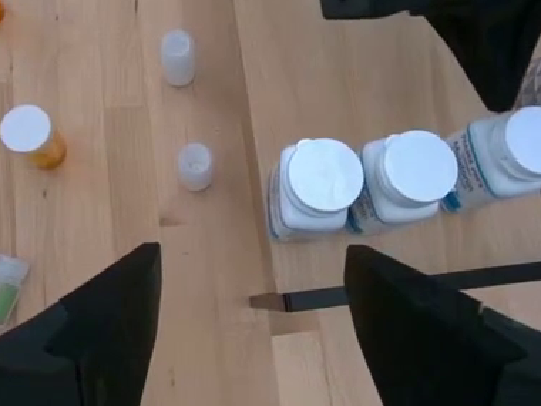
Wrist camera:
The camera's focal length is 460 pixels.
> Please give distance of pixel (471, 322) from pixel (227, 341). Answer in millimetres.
386
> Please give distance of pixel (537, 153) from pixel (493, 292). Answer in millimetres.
262
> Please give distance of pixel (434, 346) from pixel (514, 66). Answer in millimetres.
254
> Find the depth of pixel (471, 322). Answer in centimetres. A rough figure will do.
7
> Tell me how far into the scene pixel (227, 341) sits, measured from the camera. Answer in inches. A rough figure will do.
17
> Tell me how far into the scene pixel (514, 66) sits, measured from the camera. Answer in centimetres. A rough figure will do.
28
